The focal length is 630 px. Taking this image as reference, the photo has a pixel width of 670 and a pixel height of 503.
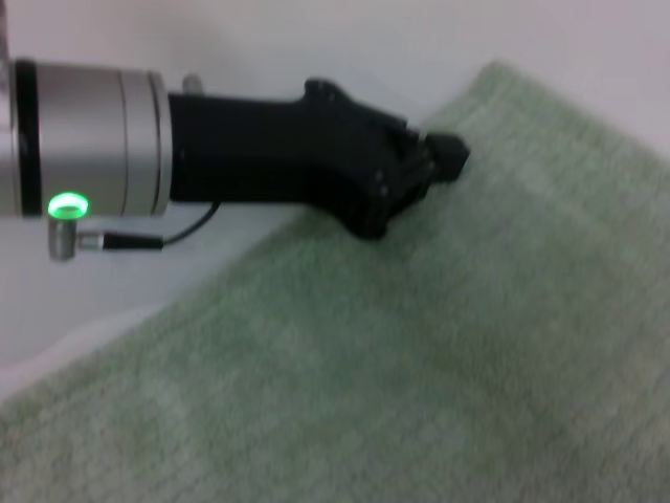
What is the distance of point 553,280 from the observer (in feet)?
0.922

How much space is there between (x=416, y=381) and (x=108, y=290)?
15.4 centimetres

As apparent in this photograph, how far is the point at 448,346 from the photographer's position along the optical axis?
0.271 meters

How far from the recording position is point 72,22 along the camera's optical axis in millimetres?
418

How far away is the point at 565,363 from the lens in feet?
0.858

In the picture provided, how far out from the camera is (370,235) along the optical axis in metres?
0.284

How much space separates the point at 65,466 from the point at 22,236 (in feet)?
0.421

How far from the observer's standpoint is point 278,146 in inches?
10.02

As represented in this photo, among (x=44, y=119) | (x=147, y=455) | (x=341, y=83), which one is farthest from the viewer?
(x=341, y=83)

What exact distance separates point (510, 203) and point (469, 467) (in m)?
0.125

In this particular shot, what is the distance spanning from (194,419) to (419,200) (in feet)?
0.462

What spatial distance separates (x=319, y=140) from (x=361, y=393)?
0.350 feet

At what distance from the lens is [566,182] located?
1.004 ft

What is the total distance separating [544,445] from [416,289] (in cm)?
8.3

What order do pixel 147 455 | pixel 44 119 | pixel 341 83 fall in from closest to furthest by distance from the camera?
pixel 44 119
pixel 147 455
pixel 341 83

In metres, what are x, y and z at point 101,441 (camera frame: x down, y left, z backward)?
(0.079, 0.101, -0.268)

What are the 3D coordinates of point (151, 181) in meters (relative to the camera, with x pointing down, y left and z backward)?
(-0.026, 0.070, -0.233)

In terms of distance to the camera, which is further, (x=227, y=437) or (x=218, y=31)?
(x=218, y=31)

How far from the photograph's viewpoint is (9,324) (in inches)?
12.01

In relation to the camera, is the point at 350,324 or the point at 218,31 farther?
the point at 218,31

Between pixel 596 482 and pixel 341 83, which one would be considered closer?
pixel 596 482

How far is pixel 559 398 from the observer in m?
0.254

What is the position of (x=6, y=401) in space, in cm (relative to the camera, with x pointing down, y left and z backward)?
(6.4, 14.3, -27.4)
